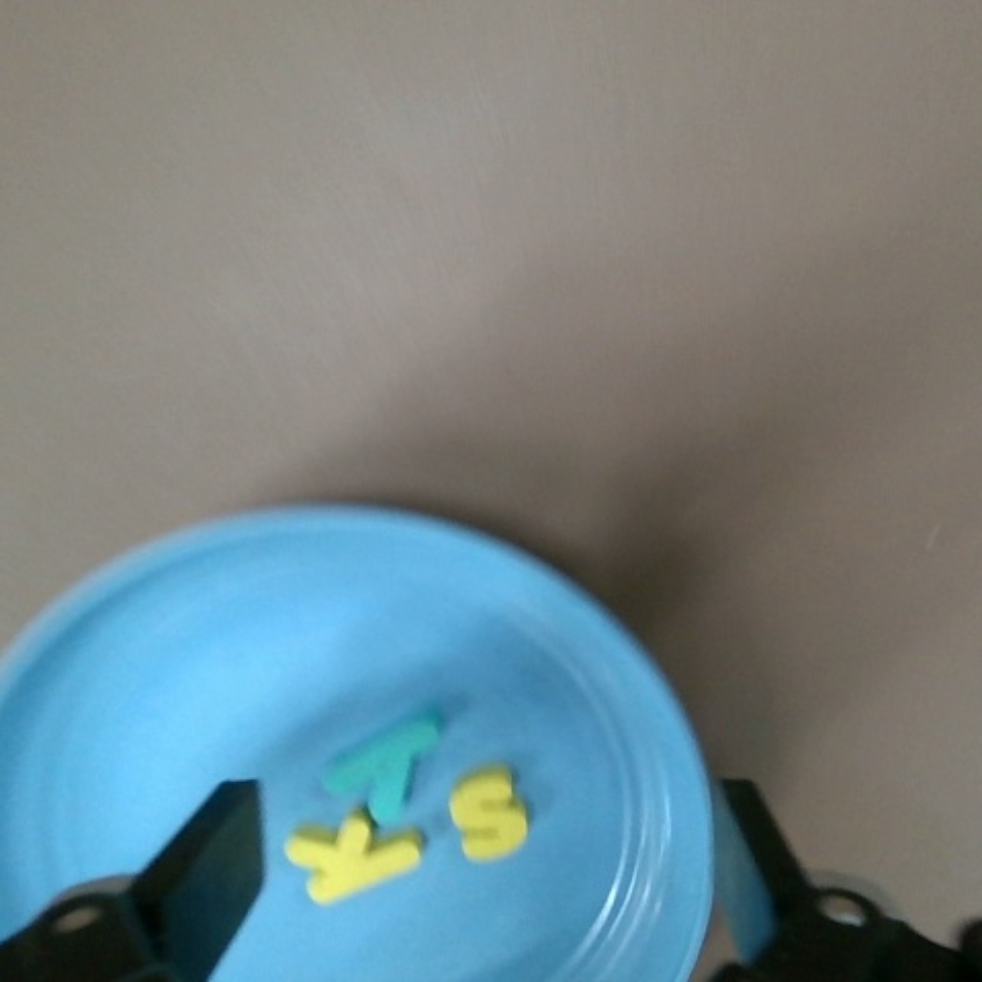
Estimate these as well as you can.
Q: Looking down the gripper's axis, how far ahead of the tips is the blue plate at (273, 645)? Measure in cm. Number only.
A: 5
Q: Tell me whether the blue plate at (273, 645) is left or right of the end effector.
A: left
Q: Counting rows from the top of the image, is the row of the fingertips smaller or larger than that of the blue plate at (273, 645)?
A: larger
